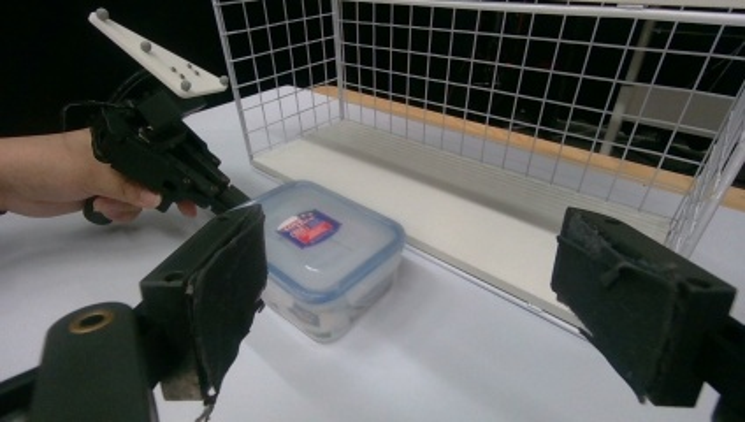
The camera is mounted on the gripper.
How broad is the label seen at [308, 227] in cm?
Close to 3.5 cm.
